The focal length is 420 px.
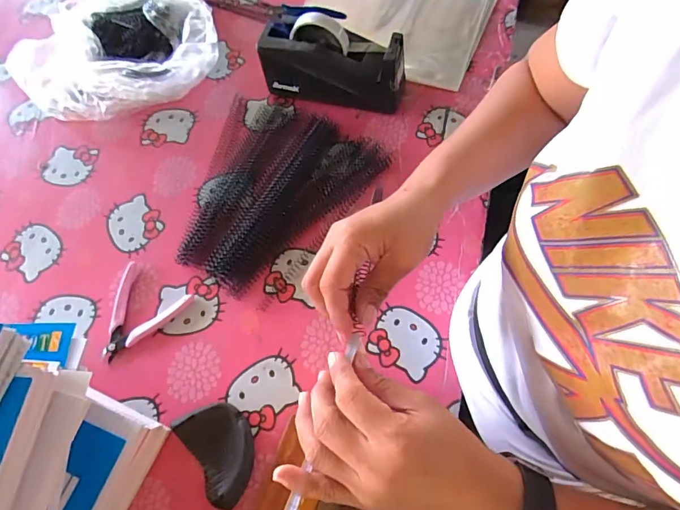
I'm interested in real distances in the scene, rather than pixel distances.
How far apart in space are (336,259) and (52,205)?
1.733 feet

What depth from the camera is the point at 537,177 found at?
26.8 cm

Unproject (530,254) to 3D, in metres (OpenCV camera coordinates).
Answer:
(0.122, -0.001, 0.269)

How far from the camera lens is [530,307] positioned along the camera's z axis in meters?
0.281

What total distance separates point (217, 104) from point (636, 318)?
0.624 metres

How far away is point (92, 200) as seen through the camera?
60.0 centimetres

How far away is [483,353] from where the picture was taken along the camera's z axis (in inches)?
15.60

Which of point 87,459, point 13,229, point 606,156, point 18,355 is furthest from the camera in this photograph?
point 13,229

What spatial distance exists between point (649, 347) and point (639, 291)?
1.11 inches

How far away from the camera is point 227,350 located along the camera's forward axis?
498 mm

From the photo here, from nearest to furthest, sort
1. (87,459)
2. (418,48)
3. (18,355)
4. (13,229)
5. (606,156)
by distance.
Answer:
(606,156) < (18,355) < (87,459) < (13,229) < (418,48)

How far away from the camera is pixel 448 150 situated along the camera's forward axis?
0.337 m

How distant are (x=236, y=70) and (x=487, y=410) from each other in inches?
24.43

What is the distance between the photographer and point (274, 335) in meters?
0.502

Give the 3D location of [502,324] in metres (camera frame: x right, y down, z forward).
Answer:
(0.131, 0.056, 0.338)

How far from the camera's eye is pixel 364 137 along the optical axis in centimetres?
61.2

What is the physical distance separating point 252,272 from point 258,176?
14.6cm

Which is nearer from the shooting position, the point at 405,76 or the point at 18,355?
the point at 18,355

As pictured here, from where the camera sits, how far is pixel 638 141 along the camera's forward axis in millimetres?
209

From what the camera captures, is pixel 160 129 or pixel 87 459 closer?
pixel 87 459

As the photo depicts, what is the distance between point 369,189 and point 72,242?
41.6 cm

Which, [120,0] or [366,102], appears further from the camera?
[120,0]

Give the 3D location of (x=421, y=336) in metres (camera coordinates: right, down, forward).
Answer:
(0.095, 0.095, 0.491)
